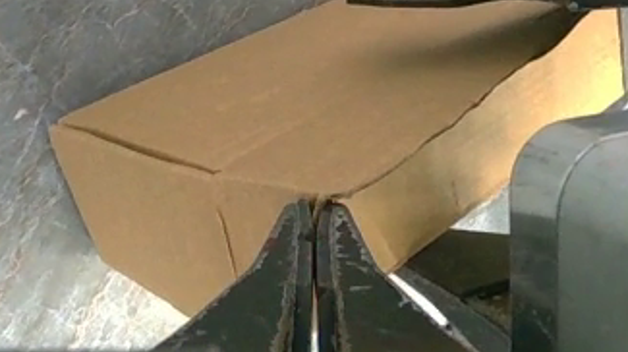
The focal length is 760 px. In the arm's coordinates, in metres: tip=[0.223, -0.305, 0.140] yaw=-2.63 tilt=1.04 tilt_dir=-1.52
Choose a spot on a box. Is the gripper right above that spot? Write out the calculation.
Box: pixel (395, 113)
Where the gripper would land: (217, 210)
Gap right in the picture ≈ 0.039 m
Gap up in the picture ≈ 0.023 m
Picture right, in the arm's axes = (cos(yaw), sin(yaw)) = (cos(-2.63), sin(-2.63)) = (-0.872, -0.490)
Picture up, in the arm's axes = (-sin(yaw), cos(yaw)) = (0.490, -0.872)
Move = gap right × picture right + gap up × picture up = 0.039 × (-0.872, -0.490) + 0.023 × (0.490, -0.872) = (-0.023, -0.039) m
New position = tip + move = (0.223, -0.305) + (-0.023, -0.039) = (0.200, -0.344) m
Distance to move = √((-0.023)² + (-0.039)²) = 0.045 m
Lined up (within 0.02 m)? 0.045 ≥ 0.02, so no
